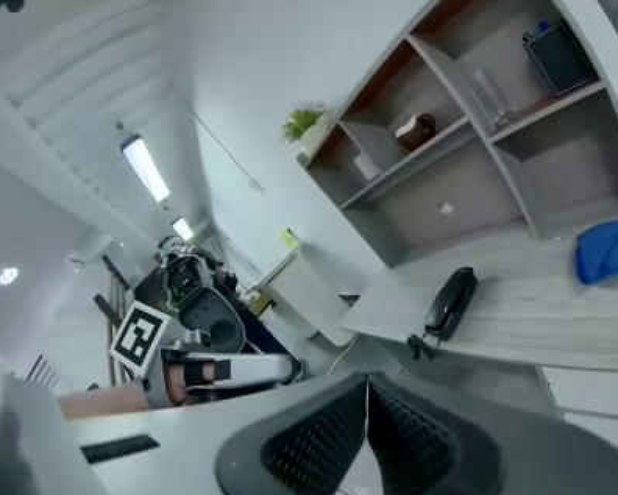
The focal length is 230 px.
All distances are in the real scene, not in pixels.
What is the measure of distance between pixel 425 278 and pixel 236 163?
5.892 ft

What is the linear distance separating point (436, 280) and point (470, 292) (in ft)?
0.592

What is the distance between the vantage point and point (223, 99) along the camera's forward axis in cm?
140.4

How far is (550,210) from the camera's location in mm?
405

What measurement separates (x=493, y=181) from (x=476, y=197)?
80 millimetres

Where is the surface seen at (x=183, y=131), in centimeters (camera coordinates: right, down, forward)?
(-144.6, -126.7, 250.5)

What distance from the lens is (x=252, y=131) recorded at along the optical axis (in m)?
1.416

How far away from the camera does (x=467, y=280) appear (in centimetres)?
44.6

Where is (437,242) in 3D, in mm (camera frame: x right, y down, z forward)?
(483, -22, 802)

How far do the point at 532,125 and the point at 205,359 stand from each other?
72.2 centimetres

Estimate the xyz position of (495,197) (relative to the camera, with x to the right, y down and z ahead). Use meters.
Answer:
(0.527, -0.156, 0.535)

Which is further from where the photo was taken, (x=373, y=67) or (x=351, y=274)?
(x=351, y=274)

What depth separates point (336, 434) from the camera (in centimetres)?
7.9

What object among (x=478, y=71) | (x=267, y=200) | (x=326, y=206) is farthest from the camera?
(x=267, y=200)

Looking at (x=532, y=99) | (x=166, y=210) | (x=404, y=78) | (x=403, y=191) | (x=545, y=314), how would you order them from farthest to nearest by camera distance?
(x=166, y=210) > (x=403, y=191) > (x=404, y=78) > (x=532, y=99) > (x=545, y=314)

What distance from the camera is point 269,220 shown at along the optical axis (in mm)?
2310

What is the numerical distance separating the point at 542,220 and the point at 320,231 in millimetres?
1357

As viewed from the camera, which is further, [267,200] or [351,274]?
[267,200]

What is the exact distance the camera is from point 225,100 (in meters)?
1.402

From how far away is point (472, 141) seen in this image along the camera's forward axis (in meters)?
0.497

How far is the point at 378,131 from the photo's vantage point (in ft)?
2.211

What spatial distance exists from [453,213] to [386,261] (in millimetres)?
354

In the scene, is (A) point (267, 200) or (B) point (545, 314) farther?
(A) point (267, 200)
